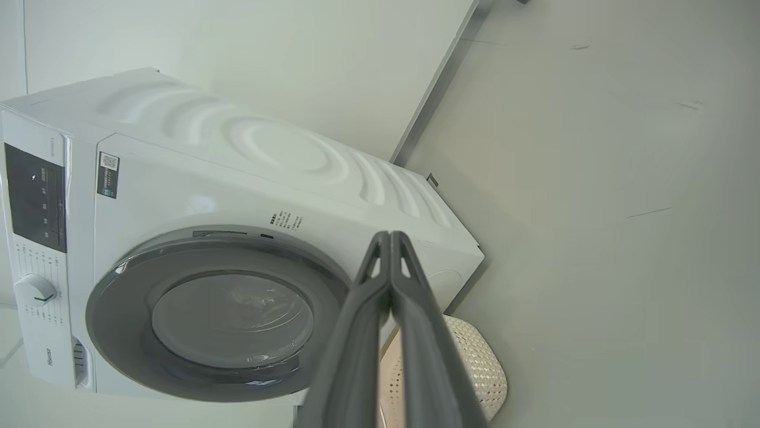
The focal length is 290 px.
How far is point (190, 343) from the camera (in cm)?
54.6
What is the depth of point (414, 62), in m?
0.958
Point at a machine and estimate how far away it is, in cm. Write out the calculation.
Pixel: (266, 149)
Opposite edges: (219, 402), (249, 109)
Span in pixels = √((249 - 219)² + (402 - 109)²) = 295 px
Real span ≈ 61.3 cm
Depth = focal length · real span / span in pixels = 290 · 61.3 / 295 = 60.3 cm
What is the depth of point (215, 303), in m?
0.538
